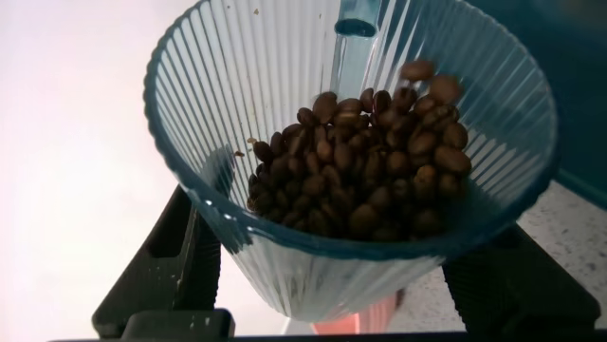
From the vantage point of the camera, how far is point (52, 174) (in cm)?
31.2

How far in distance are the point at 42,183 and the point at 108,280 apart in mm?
172

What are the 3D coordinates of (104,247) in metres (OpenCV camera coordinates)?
(-0.243, 0.098, 0.384)

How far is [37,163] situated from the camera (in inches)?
11.91

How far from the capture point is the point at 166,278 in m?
0.070

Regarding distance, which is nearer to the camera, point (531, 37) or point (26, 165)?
point (531, 37)

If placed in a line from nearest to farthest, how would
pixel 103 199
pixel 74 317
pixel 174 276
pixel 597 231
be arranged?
pixel 174 276 → pixel 597 231 → pixel 103 199 → pixel 74 317

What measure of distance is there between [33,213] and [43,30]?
0.203m

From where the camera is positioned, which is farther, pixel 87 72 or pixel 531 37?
pixel 87 72

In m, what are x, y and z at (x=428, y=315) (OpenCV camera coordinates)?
(0.124, 0.138, 0.288)

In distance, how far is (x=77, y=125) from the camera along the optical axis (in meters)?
0.288

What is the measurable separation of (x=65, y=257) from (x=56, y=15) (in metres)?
0.288

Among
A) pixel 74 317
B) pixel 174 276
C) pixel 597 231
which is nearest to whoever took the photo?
pixel 174 276

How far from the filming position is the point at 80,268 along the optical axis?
0.395 metres

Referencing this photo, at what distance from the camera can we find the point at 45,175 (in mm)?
311

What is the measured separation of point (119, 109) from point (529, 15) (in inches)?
12.53

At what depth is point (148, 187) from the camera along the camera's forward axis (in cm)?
34.1

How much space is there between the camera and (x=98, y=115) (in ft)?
0.937

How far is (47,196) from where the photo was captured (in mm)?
325

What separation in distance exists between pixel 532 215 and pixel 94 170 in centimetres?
37.9

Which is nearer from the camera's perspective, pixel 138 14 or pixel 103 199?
pixel 138 14

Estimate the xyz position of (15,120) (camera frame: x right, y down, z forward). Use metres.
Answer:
(-0.256, -0.045, 0.275)

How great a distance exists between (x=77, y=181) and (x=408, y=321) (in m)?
0.378
